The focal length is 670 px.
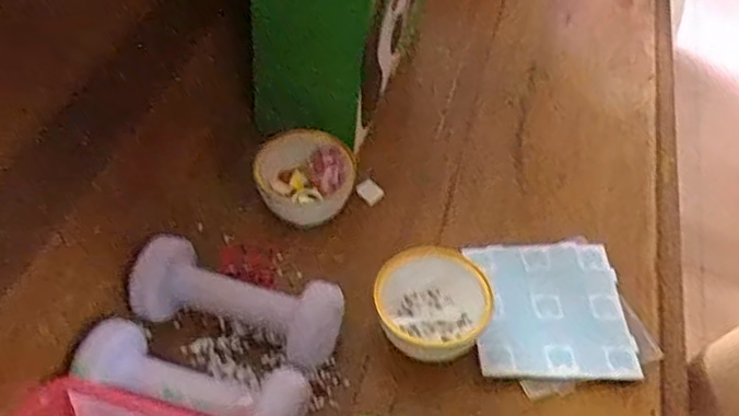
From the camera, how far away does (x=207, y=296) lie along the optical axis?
0.575m

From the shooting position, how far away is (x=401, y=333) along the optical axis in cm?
56.4

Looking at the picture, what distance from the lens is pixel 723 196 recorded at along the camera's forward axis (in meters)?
1.457

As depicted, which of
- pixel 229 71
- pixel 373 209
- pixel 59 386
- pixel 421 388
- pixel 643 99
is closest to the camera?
pixel 59 386

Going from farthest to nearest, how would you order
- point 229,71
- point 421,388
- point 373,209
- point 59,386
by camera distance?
1. point 373,209
2. point 229,71
3. point 421,388
4. point 59,386

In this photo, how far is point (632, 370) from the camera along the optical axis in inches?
22.82

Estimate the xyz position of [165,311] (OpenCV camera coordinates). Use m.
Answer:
(-0.174, 0.088, 0.573)

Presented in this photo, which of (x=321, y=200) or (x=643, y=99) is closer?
(x=321, y=200)

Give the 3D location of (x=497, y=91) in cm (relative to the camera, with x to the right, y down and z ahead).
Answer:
(16.4, -14.9, 85.8)

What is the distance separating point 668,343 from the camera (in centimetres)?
61.5

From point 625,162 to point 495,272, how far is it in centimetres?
24.7

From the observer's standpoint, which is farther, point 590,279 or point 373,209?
point 373,209

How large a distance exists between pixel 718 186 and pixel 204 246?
4.043ft

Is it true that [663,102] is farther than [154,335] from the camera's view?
Yes

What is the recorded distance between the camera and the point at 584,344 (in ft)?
1.945

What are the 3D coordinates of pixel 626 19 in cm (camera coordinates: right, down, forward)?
(38.0, -27.9, 99.2)

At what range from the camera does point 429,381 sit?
565mm

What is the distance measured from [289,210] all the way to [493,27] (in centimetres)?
46.1

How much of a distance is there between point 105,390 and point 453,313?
29.6 centimetres

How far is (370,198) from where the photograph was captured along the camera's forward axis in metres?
0.721

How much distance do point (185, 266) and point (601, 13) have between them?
747mm

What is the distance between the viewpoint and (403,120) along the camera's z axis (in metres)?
0.813

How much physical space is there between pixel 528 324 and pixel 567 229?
13.3cm
